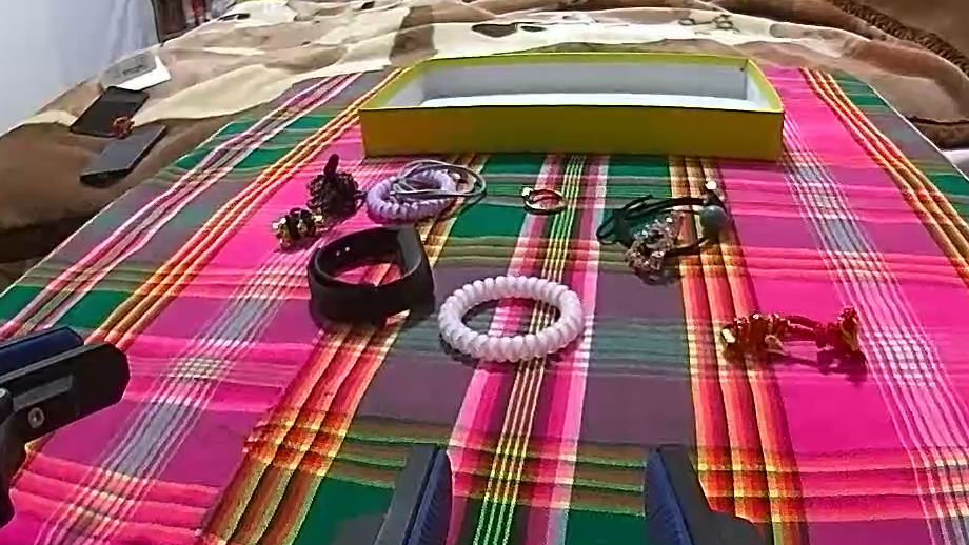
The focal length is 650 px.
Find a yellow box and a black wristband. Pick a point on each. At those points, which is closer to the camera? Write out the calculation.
Yellow box: pixel (644, 86), depth ≈ 51.7 cm
Black wristband: pixel (339, 300), depth ≈ 26.0 cm
Comparison: 26.0 < 51.7
Closer to the camera: black wristband
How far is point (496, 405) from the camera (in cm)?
21.6
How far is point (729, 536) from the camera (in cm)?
8.9
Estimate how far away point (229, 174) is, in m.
0.424
